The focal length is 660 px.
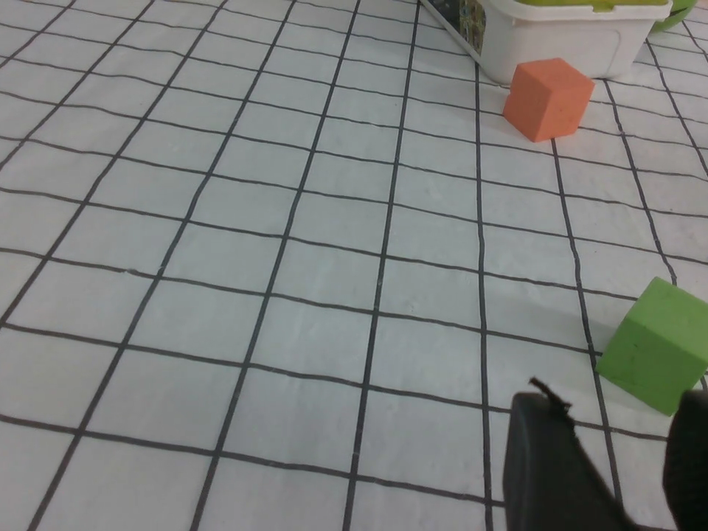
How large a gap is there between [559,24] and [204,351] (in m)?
0.32

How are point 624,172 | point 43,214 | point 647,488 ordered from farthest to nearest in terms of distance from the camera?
point 624,172 → point 43,214 → point 647,488

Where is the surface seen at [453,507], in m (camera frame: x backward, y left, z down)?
(-0.230, -0.035, 0.084)

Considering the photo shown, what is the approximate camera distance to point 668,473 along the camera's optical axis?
118mm

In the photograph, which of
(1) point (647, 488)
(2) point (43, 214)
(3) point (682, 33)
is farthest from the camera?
(3) point (682, 33)

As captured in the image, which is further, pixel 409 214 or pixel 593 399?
pixel 409 214

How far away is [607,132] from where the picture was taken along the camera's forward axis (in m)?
0.45

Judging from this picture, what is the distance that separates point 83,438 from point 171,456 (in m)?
0.03

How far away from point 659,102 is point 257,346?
0.39 m

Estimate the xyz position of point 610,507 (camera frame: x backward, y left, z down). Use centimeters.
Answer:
(-7.8, -3.0, 2.8)

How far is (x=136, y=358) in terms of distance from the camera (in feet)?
0.85

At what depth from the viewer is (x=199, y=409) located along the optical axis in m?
0.25

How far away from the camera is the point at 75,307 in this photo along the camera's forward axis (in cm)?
27.6

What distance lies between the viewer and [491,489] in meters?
0.24

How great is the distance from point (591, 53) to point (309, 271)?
0.29 metres

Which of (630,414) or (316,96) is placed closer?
(630,414)

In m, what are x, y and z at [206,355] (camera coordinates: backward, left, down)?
(-0.266, 0.059, 0.036)

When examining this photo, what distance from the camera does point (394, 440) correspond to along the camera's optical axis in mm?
247

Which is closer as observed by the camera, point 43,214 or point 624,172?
point 43,214

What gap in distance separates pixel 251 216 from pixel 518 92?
199mm

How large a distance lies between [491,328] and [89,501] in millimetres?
175

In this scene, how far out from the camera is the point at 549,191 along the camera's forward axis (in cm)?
38.9

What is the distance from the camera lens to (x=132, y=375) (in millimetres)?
254
